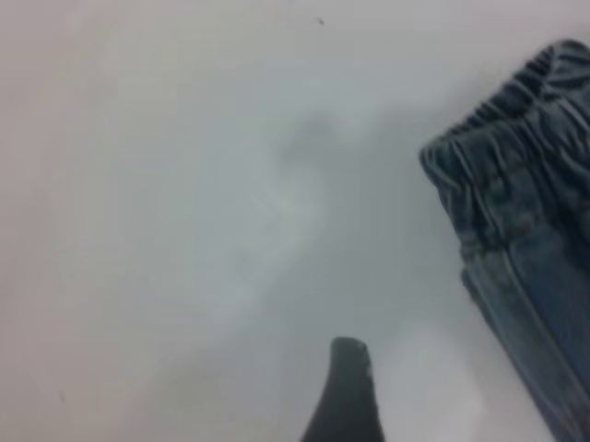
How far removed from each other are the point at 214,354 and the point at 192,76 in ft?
0.56

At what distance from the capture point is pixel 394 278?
269 mm

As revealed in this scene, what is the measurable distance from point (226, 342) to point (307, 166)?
106 mm

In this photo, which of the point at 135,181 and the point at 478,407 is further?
the point at 135,181

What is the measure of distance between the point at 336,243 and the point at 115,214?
159 millimetres

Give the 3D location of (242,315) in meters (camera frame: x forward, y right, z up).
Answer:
(0.307, -0.026, -0.049)

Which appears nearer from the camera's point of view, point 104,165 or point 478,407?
point 478,407

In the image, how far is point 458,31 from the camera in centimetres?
27.4

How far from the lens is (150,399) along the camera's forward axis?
0.33 meters

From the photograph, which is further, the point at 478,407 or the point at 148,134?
the point at 148,134

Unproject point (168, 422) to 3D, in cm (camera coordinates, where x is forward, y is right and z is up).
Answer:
(31.6, -6.8, -11.0)

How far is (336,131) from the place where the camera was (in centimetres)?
29.7

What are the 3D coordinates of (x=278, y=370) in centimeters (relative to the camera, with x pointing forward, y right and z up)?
(29.1, -0.6, -7.5)

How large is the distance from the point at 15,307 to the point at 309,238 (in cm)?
23.2

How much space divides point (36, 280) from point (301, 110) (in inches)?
8.83

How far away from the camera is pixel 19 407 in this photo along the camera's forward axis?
373 millimetres

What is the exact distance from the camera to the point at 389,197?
27.6cm

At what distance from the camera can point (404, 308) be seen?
0.867ft

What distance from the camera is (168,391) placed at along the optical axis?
32.1 cm

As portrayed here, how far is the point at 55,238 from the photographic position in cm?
39.0

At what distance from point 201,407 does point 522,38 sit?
0.25 metres
